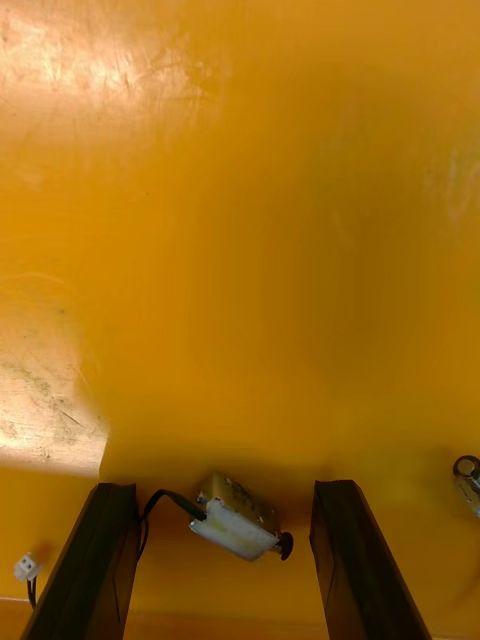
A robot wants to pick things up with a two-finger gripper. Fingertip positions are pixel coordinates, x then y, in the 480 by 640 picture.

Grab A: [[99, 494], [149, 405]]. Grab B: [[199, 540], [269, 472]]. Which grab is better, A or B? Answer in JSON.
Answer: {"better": "B", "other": "misses"}

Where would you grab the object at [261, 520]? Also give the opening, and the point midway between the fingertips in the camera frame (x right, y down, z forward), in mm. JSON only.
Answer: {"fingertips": [[193, 548], [278, 464]], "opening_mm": 35, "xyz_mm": [1, 50, 100]}

